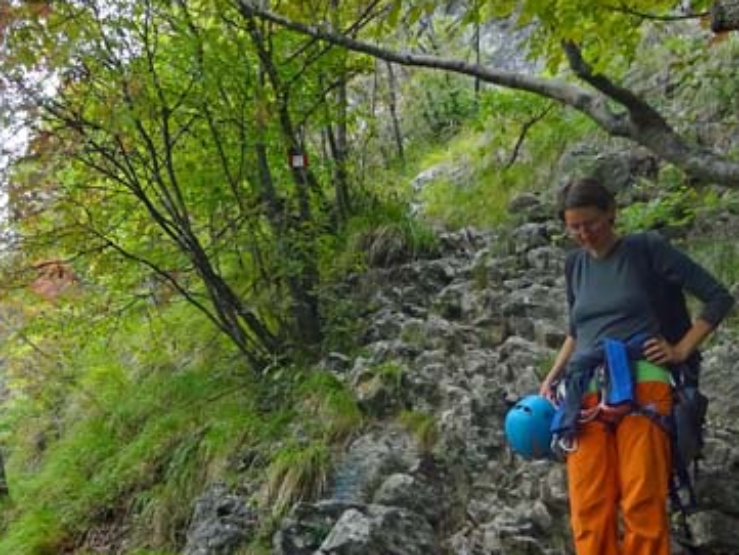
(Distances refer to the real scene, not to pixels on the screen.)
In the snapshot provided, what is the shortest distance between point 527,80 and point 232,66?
2.33 meters

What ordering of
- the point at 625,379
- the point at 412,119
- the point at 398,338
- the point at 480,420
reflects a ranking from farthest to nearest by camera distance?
the point at 412,119 → the point at 398,338 → the point at 480,420 → the point at 625,379

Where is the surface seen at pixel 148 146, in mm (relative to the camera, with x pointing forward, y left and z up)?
(5578, 1681, 989)

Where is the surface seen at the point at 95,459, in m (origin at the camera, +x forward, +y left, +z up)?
(6.67, 2.61, -1.73)

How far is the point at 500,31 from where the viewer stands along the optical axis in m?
11.6

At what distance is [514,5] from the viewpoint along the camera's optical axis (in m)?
4.17

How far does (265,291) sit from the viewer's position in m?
6.57

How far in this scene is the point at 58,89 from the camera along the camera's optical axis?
559cm

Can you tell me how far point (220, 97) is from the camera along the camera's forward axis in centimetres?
589

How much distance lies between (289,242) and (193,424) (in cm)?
171

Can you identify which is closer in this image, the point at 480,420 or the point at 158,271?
the point at 480,420

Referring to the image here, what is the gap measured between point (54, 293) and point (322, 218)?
109 inches

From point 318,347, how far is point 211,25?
2651mm

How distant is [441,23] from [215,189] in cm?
543

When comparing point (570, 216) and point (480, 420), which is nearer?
point (570, 216)

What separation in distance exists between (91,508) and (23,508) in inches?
72.5

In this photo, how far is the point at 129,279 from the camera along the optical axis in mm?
6574

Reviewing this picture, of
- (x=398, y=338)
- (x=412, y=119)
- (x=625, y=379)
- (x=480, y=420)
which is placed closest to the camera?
(x=625, y=379)

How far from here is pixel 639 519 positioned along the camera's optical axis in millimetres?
3224

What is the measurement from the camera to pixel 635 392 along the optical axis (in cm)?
346

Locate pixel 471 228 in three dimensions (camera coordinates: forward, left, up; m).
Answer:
(7.06, -0.86, 0.41)

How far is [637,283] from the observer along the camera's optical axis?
3726 mm

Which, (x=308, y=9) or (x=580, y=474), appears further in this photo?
(x=308, y=9)
